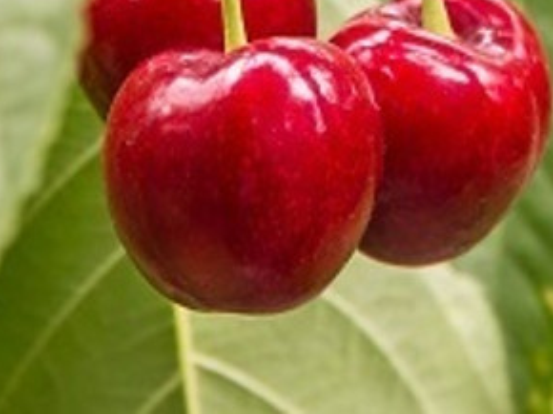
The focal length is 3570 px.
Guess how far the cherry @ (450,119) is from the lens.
32.0 cm.

